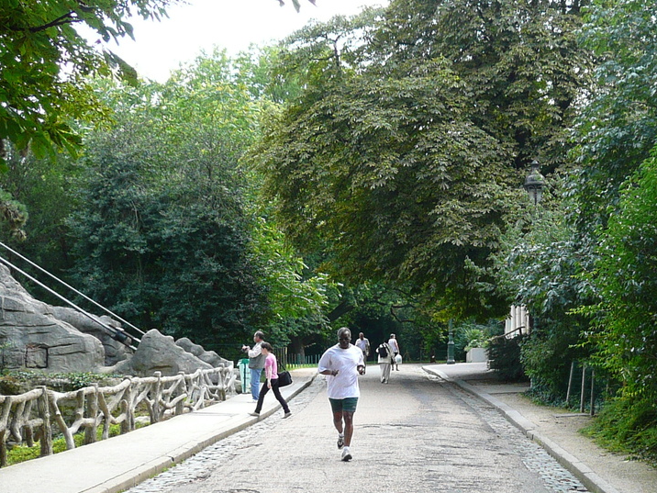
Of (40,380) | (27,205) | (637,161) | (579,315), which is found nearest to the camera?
(637,161)

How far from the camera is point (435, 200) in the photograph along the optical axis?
94.2 feet

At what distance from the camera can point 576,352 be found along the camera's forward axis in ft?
63.7

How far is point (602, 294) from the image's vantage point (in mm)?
11215

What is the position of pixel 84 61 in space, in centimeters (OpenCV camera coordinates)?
(-239, -182, 935)

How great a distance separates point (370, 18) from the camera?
31.8m

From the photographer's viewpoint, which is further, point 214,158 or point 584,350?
point 214,158

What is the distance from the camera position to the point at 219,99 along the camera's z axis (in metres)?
51.1

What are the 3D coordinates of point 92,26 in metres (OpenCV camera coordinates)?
(-1.40, -1.31, 5.65)

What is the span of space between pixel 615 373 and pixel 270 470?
5.85 metres

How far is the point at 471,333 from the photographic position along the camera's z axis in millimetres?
57837

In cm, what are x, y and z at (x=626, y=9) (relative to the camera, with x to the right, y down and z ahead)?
(535, -425, 1576)

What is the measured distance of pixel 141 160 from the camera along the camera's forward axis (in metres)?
38.7

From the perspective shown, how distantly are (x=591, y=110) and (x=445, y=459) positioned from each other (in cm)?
688

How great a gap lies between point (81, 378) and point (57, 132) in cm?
1833

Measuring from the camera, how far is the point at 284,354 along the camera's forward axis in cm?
4598

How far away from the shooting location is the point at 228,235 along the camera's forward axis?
124 ft

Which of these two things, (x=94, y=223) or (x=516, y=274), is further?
(x=94, y=223)

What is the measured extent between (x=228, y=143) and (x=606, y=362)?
28781 millimetres

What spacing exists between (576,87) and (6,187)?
3098cm

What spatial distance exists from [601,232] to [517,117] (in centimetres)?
1678

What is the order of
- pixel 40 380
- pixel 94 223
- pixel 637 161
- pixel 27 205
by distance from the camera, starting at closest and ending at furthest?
pixel 637 161 < pixel 40 380 < pixel 94 223 < pixel 27 205

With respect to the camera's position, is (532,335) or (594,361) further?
(532,335)
